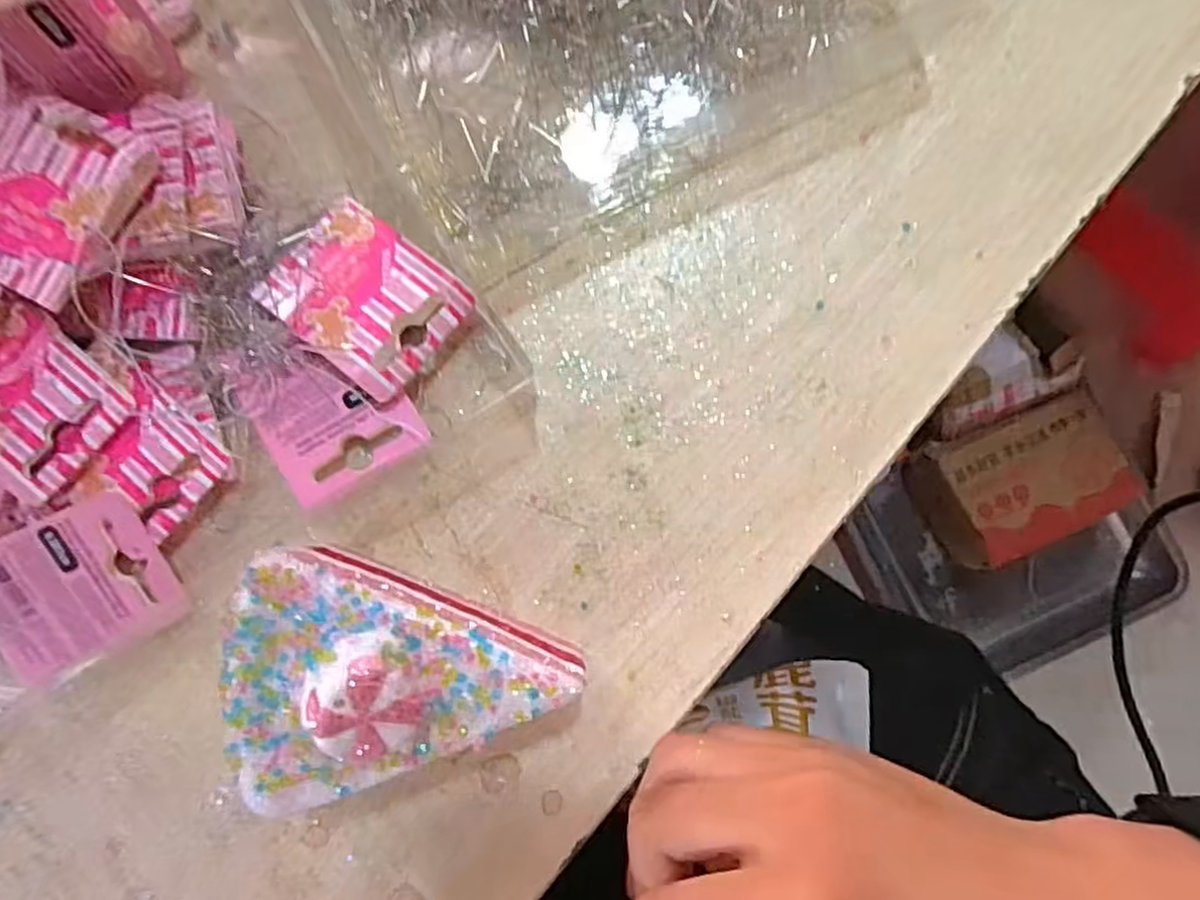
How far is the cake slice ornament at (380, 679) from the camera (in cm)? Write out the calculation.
Endpoints: (221, 679), (586, 679)
True size ≈ 9.7 cm
Size in pixels = 586 - 221 = 365 px
Focal length ≈ 710 px
Depth = focal length × true size / size in pixels = 710 × 9.7 / 365 = 18.9 cm
